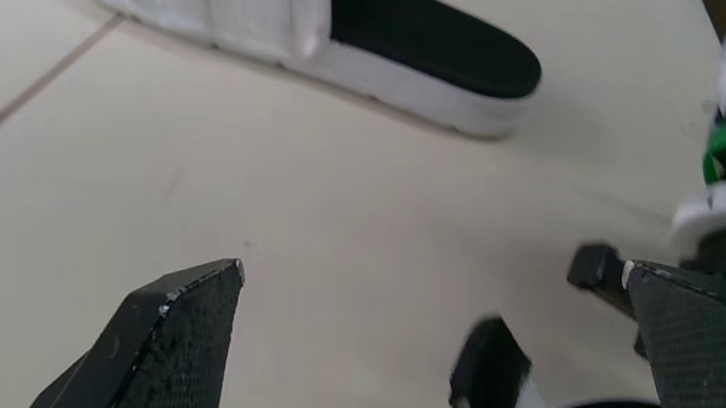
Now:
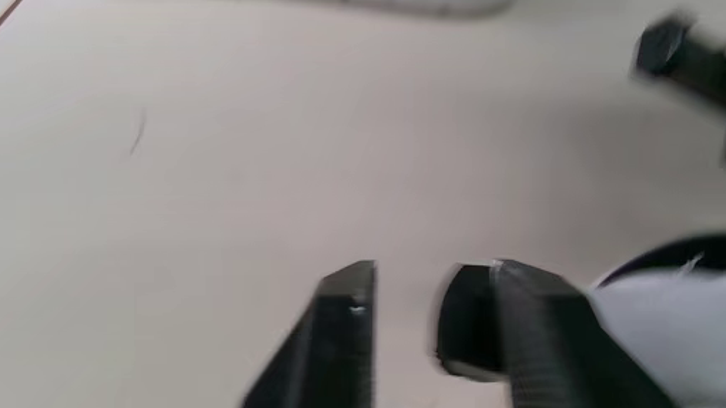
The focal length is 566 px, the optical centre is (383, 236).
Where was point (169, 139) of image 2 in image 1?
[196, 195]
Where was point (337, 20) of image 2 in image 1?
[360, 118]
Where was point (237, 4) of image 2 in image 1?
[278, 85]
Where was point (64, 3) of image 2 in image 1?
[131, 51]
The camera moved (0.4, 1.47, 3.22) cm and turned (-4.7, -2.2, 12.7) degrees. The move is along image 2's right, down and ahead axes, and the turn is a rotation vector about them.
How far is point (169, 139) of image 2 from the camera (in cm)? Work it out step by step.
In image 1: (196, 195)
Lens distortion: small
With the camera's turn undone = (196, 195) rotated by (4.7, 2.2, -12.7) degrees = (209, 189)
Parallax in y = 189 - 139 = 50 px
Pixels from centre = 189 - 236 = -47 px
Depth = (focal length · move down - pixels from centre · move ahead) / parallax = (566 · 1.47 - (-47) · 3.22) / 50 = (832.02 - (-151.34)) / 50 = 983.36 / 50 = 19.7 cm
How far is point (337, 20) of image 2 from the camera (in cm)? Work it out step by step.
In image 1: (360, 118)
Lens distortion: small
With the camera's turn undone = (360, 118) rotated by (4.7, 2.2, -12.7) degrees = (350, 75)
Parallax in y = 75 - 20 = 55 px
Pixels from centre = 75 - 236 = -161 px
Depth = (focal length · move down - pixels from centre · move ahead) / parallax = (566 · 1.47 - (-161) · 3.22) / 55 = (832.02 - (-518.42)) / 55 = 1350.44 / 55 = 24.6 cm
